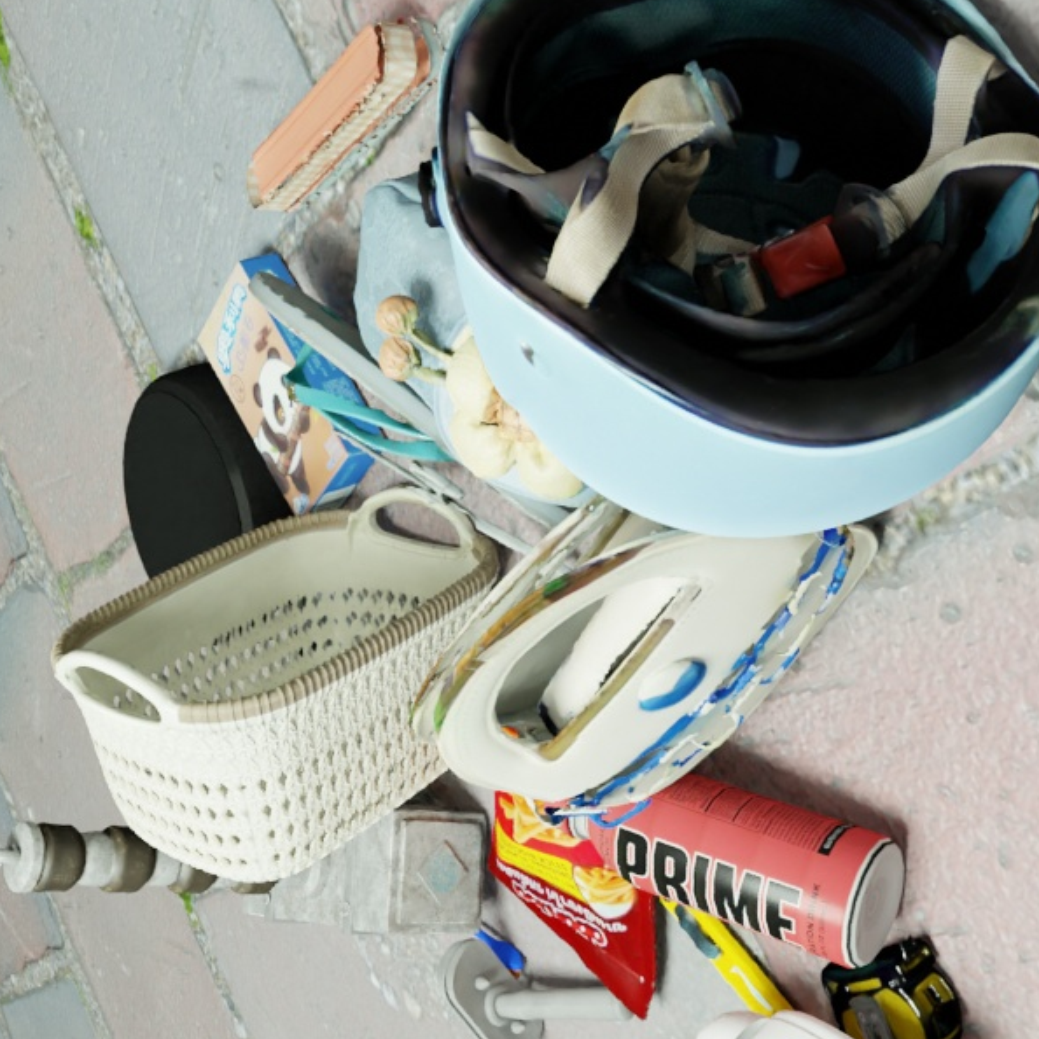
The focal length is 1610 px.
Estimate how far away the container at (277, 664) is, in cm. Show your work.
Edges: (99, 765), (500, 565)
True size parallel to the image plane ≈ 25.3 cm
Size in pixels = sqrt((500 - 99)^2 + (765 - 565)^2) = 448 px
Distance = focal length * true size / size in pixels = 1610 * 25.3 / 448 = 90.9 cm
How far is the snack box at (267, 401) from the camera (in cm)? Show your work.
Edges: (232, 269), (355, 487)
True size parallel to the image plane ≈ 16.0 cm
Size in pixels = sqrt((355 - 232)^2 + (487 - 269)^2) = 250 px
Distance = focal length * true size / size in pixels = 1610 * 16.0 / 250 = 103.0 cm
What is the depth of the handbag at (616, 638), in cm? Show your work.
Edges: (414, 723), (877, 545)
True size parallel to the image plane ≈ 21.5 cm
Size in pixels = sqrt((877 - 414)^2 + (723 - 545)^2) = 496 px
Distance = focal length * true size / size in pixels = 1610 * 21.5 / 496 = 69.8 cm
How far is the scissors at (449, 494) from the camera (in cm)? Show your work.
Edges: (336, 422), (532, 555)
True size parallel to the image plane ≈ 12.9 cm
Size in pixels = sqrt((532 - 336)^2 + (555 - 422)^2) = 237 px
Distance = focal length * true size / size in pixels = 1610 * 12.9 / 237 = 87.6 cm
